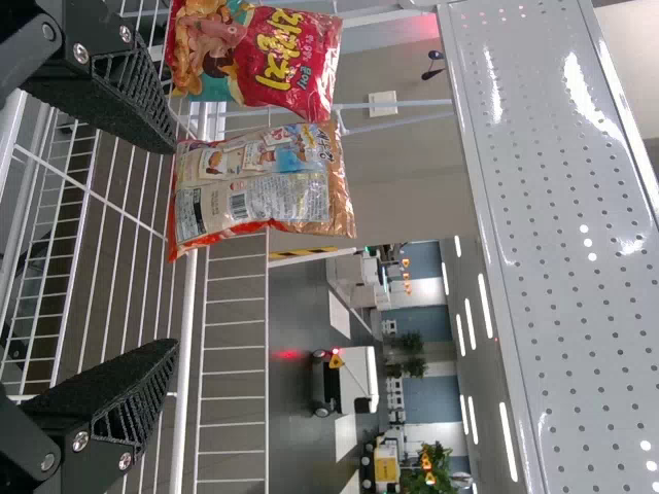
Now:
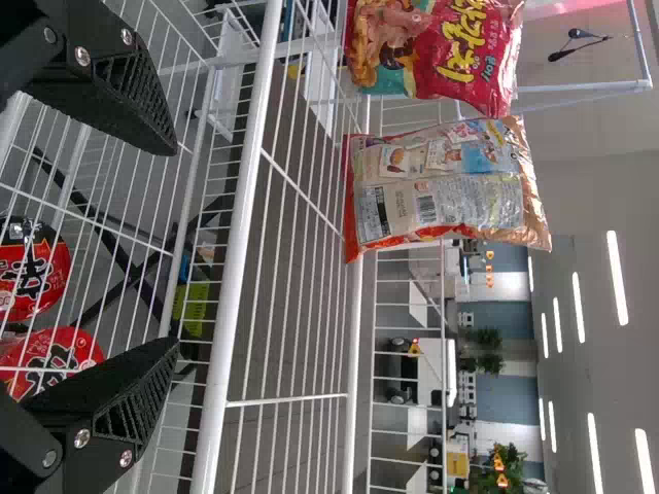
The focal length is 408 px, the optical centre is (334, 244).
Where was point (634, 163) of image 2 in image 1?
hidden
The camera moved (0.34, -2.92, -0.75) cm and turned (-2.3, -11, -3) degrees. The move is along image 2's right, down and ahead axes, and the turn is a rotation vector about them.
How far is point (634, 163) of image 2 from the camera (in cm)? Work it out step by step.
In image 1: hidden, so can't triangulate
Depth ≈ 138.8 cm
